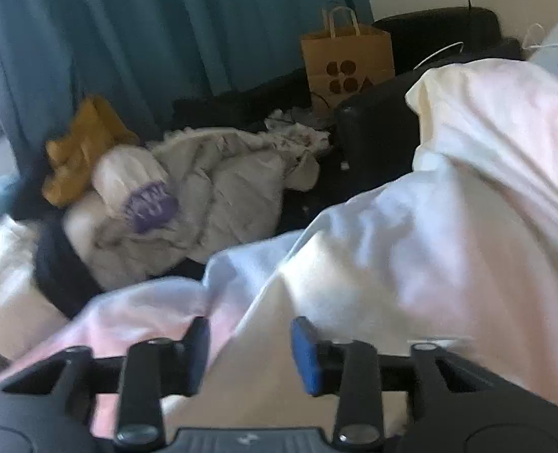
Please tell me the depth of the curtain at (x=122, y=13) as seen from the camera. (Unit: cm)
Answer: Around 100.9cm.
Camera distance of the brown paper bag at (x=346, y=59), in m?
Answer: I'd estimate 1.120m.
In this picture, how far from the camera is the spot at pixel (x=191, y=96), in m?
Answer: Roughly 1.210m from the viewpoint.
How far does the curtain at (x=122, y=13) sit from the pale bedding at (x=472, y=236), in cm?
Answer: Estimated: 122.6cm.
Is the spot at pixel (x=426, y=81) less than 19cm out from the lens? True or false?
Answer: false
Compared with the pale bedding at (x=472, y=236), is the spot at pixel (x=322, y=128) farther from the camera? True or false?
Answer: true
